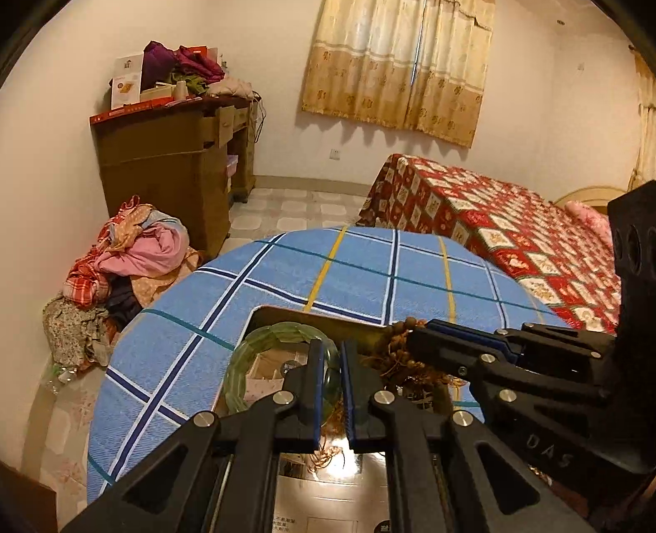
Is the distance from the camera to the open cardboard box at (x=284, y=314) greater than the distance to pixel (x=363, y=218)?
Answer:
No
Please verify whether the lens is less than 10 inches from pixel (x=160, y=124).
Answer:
No
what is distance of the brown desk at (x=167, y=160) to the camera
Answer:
About 32.5 inches.
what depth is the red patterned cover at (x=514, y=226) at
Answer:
23.5 inches from the camera.
